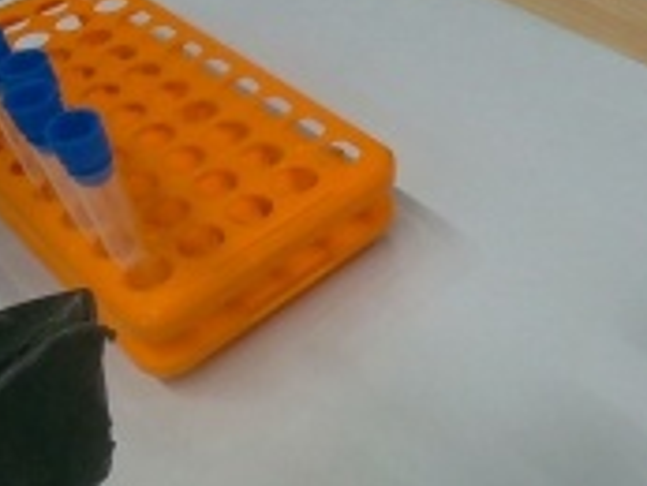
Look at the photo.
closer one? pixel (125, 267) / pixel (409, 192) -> pixel (125, 267)
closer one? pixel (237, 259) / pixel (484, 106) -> pixel (237, 259)
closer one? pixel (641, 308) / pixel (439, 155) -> pixel (641, 308)
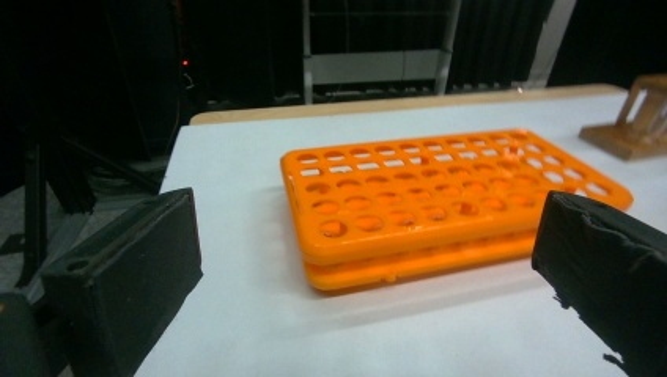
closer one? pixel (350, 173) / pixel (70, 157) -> pixel (350, 173)
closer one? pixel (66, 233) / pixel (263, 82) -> pixel (66, 233)
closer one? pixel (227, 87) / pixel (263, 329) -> pixel (263, 329)
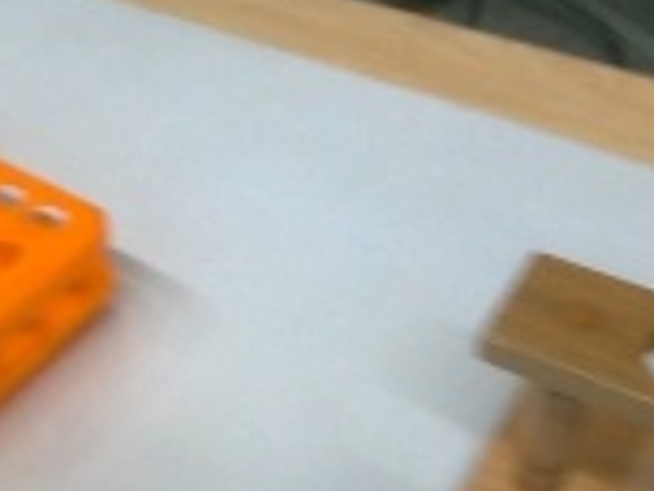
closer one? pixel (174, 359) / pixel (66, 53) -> pixel (174, 359)
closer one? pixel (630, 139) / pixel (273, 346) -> pixel (273, 346)
